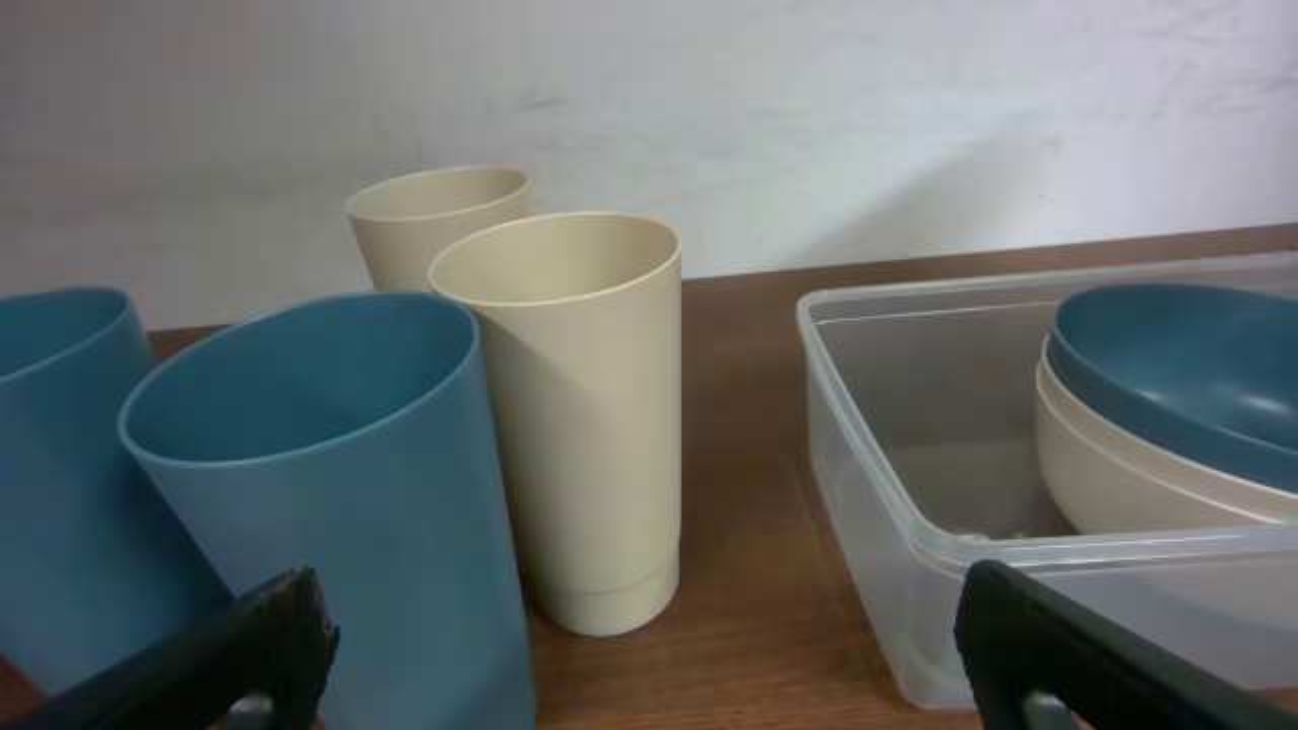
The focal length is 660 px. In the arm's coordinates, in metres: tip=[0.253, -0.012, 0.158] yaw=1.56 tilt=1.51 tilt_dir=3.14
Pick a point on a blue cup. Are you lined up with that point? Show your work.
Blue cup: pixel (309, 416)
Going straight down, the gripper lands: below the picture
Gap right in the picture ≈ -0.119 m
Gap up in the picture ≈ 0.119 m
Picture right, in the arm's axes = (cos(yaw), sin(yaw)) = (cos(1.56), sin(1.56)) = (0.011, 1.000)
Picture up, in the arm's axes = (-sin(yaw), cos(yaw)) = (-1.000, 0.011)
Move = gap right × picture right + gap up × picture up = -0.119 × (0.011, 1.000) + 0.119 × (-1.000, 0.011) = (-0.120, -0.118) m
Goal = tip + move = (0.253, -0.012) + (-0.120, -0.118) = (0.133, -0.130) m
Length of the move = √((-0.120)² + (-0.118)²) = 0.168 m
Lined up (within 0.02 m)? 0.168 ≥ 0.02, so no
